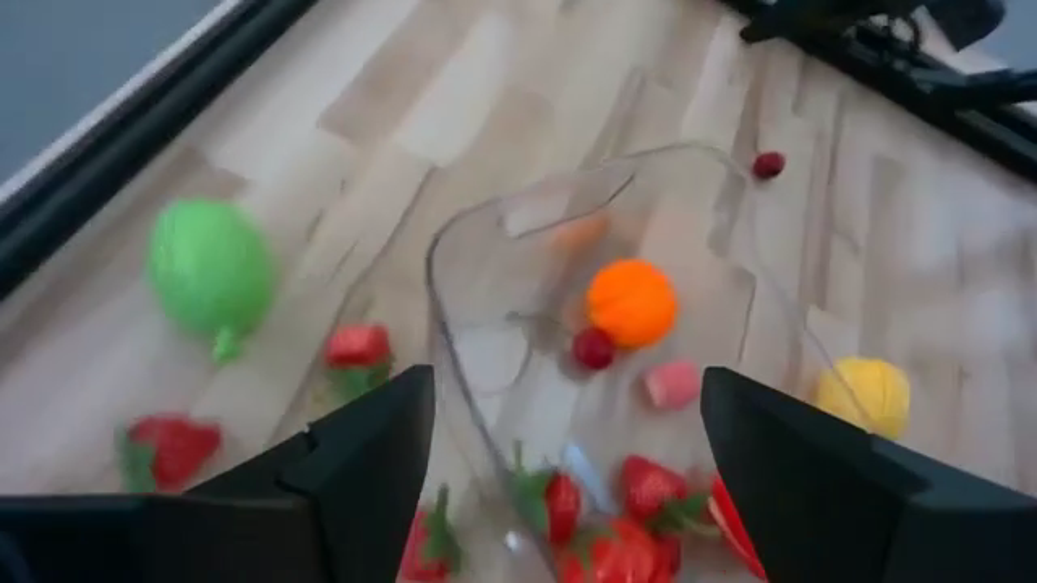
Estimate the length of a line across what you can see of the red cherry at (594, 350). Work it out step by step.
Physical size ≈ 2.4 cm
Edges: (578, 334), (608, 364)
Size in the image = √((608 − 578)² + (364 − 334)²) = 42 px
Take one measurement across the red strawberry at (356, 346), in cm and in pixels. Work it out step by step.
Physical size ≈ 2.9 cm
Edges: (326, 346), (389, 346)
Size in the image = 389 − 326 = 63 px
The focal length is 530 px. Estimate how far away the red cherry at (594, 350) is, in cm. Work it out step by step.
Depth = focal length × physical size ÷ size in the image = 530 × 2.4 ÷ 42 = 30.3 cm
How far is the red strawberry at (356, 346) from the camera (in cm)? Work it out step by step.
Depth = focal length × physical size ÷ size in the image = 530 × 2.9 ÷ 63 = 24.4 cm
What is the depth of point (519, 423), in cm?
28.2
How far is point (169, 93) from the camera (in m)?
0.282
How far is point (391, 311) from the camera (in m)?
0.286
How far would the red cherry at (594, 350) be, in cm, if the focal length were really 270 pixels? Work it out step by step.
Depth = focal length × physical size ÷ size in the image = 270 × 2.4 ÷ 42 = 15.4 cm
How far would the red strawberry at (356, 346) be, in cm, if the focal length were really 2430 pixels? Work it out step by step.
Depth = focal length × physical size ÷ size in the image = 2430 × 2.9 ÷ 63 = 111.9 cm
